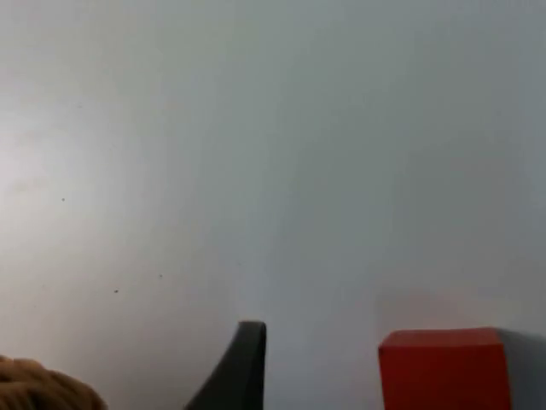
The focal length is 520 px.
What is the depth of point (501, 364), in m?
0.201
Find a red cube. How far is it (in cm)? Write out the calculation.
Pixel: (432, 369)
Endpoints: (381, 372), (506, 368)
Span in pixels = √((506 − 381)² + (372 − 368)²) = 125 px
True span ≈ 4.7 cm
Depth = focal length × true span / span in pixels = 520 × 4.7 / 125 = 19.6 cm
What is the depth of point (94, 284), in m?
0.326
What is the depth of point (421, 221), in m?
0.260
